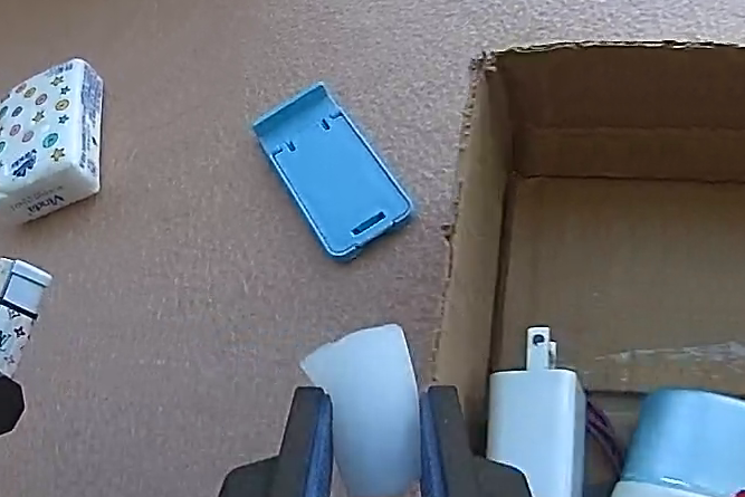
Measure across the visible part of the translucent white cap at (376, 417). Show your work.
Physical span ≈ 3.1 cm
Edges: (347, 335), (403, 495)
Apparent span = √((403 − 347)² + (495 − 335)²) = 170 px
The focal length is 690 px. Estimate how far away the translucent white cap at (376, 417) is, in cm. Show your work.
Depth = focal length × physical span ÷ apparent span = 690 × 3.1 ÷ 170 = 12.6 cm
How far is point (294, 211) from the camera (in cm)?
26.8
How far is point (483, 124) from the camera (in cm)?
20.0
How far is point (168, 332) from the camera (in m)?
0.26
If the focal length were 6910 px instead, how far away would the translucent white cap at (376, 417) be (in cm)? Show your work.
Depth = focal length × physical span ÷ apparent span = 6910 × 3.1 ÷ 170 = 126.0 cm
